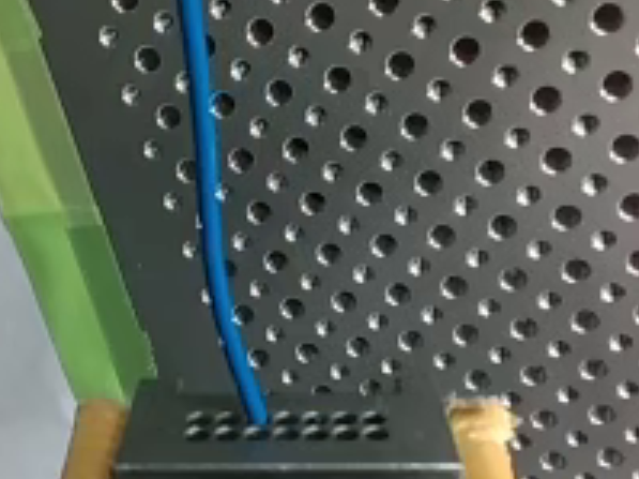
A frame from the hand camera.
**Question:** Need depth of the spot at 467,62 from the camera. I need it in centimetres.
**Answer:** 29.9 cm

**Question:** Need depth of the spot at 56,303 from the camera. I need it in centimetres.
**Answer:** 37.5 cm

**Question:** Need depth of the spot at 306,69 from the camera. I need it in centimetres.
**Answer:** 30.7 cm

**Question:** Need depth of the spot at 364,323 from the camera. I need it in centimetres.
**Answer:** 34.9 cm

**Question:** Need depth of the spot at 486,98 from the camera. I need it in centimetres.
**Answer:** 30.1 cm

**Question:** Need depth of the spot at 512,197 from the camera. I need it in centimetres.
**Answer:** 31.5 cm

